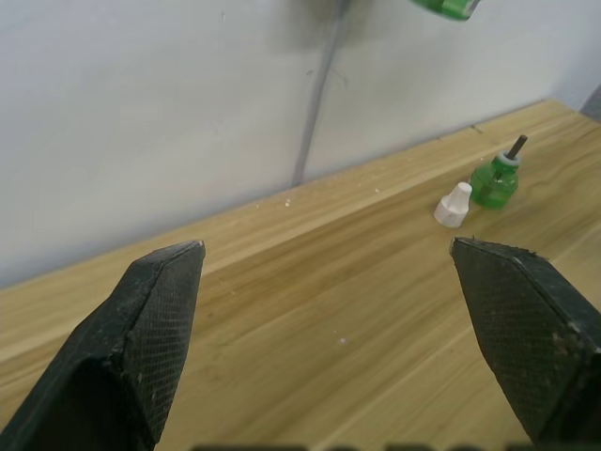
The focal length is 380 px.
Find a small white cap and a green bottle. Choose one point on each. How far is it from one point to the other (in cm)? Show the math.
Small white cap: pixel (454, 207), depth ≈ 34.6 cm
Green bottle: pixel (493, 182), depth ≈ 36.7 cm
Gap in the image plane ≈ 5.5 cm
Depth gap = 36.7 - 34.6 = 2.1 cm
Straight-line distance = sqrt(gap in the image plane^2 + depth gap^2) = sqrt(5.5^2 + 2.1^2) = 5.9 cm
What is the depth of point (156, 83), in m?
0.229
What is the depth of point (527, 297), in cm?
7.0
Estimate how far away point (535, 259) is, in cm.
7.7
